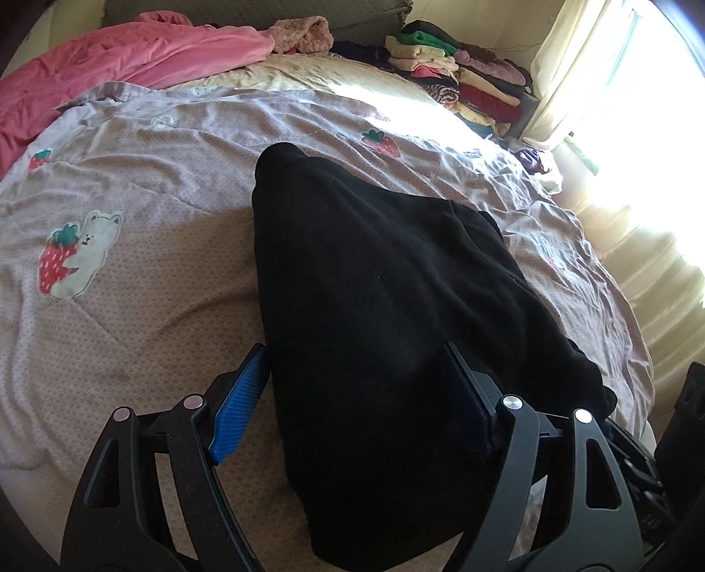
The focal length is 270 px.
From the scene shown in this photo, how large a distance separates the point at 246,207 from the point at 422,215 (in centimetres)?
14.2

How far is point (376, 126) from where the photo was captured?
39.4cm

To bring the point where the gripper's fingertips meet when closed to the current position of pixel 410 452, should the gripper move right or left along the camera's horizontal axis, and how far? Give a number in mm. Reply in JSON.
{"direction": "right", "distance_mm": 25}

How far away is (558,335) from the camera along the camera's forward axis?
14.1cm

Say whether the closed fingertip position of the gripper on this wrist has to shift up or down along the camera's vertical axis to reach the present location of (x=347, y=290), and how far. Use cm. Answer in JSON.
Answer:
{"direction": "up", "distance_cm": 3.0}

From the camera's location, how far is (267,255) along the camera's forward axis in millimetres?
148

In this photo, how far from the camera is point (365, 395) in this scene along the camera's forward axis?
0.353 feet

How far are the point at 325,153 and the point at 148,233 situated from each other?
0.213 m

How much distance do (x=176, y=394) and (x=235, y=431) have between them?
6.7cm

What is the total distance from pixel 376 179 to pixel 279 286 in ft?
0.676

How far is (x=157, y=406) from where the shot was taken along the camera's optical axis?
10.4 centimetres

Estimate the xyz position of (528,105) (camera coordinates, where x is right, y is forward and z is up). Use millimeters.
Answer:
(1206, 1269, 1198)

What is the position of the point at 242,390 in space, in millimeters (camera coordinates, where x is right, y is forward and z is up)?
(-40, 87, -40)

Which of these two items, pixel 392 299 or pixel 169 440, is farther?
pixel 392 299

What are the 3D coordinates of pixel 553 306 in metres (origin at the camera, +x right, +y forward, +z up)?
(0.226, 0.242, -0.029)

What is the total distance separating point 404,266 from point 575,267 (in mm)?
382

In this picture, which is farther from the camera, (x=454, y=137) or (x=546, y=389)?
(x=454, y=137)

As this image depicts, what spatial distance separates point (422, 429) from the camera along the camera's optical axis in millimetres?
102

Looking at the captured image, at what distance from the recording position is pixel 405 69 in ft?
4.012

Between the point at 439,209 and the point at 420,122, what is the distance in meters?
0.465

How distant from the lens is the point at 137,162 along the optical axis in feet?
0.651

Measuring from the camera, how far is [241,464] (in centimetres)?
10.2

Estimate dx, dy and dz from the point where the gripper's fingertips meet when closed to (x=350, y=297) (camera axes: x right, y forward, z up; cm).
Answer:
(-0.1, 0.2, 2.7)

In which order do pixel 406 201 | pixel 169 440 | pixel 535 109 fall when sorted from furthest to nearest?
pixel 535 109 → pixel 406 201 → pixel 169 440

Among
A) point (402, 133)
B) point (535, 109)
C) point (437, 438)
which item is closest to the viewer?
point (437, 438)

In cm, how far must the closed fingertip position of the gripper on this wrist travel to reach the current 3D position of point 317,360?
2.2
